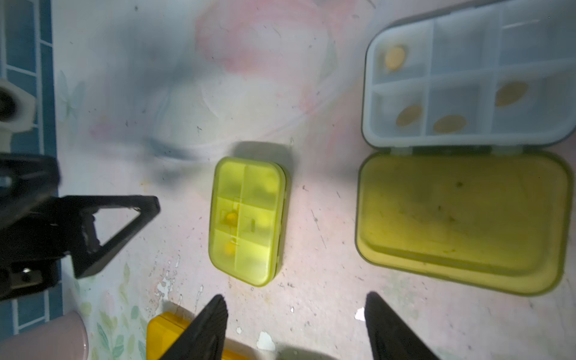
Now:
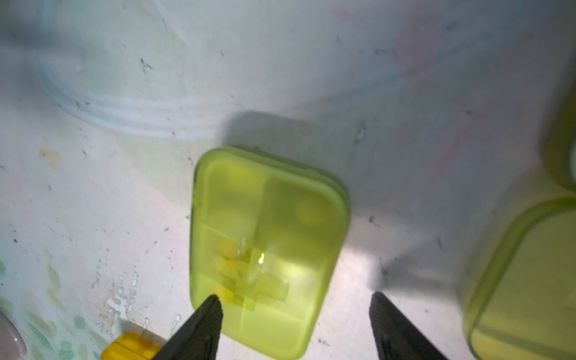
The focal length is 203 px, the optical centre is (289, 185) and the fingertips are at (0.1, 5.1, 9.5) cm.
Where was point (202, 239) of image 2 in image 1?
[217, 207]
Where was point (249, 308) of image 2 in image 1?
[238, 244]
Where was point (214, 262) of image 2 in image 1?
[221, 216]
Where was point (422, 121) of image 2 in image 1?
[316, 132]
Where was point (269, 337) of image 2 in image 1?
[251, 269]
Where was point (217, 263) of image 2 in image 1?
[222, 216]
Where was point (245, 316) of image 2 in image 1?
[237, 252]
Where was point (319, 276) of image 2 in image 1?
[273, 217]
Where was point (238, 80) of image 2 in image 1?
[238, 128]
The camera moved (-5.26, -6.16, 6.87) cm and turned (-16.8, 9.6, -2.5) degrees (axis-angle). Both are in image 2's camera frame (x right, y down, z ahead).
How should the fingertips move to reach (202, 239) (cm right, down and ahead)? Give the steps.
In image 1: (217, 207)
Lens distortion: small
With the camera's turn undone = (217, 207) rotated by (16.8, -9.6, 2.5) degrees = (175, 142)
Disparity in y = 142 - 239 = -97 px
Pixels from centre = 142 - 185 = -43 px
Depth = (focal length * move down - pixels from centre * move ahead) / disparity = (203 * (-6.16) - (-43) * 6.87) / (-97) = (-1250.48 - (-295.41)) / (-97) = -955.07 / (-97) = 9.8 cm
Right of the camera = (x - centre x) * depth / focal length = (202 - 289) * 9.8 / 203 = -4.2 cm
Down from the camera = (y - centre y) * depth / focal length = (239 - 185) * 9.8 / 203 = 2.6 cm
Offset = (right, down, depth) - fingertips = (-4.2, 2.6, 9.8) - (0.1, 5.1, 9.5) = (-4.3, -2.5, 0.3) cm
If I closed now, would that point be between the fingertips? no
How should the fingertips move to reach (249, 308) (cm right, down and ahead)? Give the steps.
In image 1: (238, 244)
Lens distortion: small
With the camera's turn undone = (238, 244) rotated by (16.8, -9.6, 2.5) degrees = (201, 181)
Disparity in y = 181 - 308 = -127 px
Pixels from centre = 181 - 185 = -4 px
Depth = (focal length * move down - pixels from centre * move ahead) / disparity = (203 * (-6.16) - (-4) * 6.87) / (-127) = (-1250.48 - (-27.48)) / (-127) = -1223 / (-127) = 9.6 cm
Right of the camera: about -1.9 cm
Down from the camera: about 5.5 cm
Offset = (right, down, depth) - fingertips = (-1.9, 5.5, 9.6) - (0.1, 5.1, 9.5) = (-2.0, 0.4, 0.1) cm
If I closed now, would that point be between the fingertips? yes
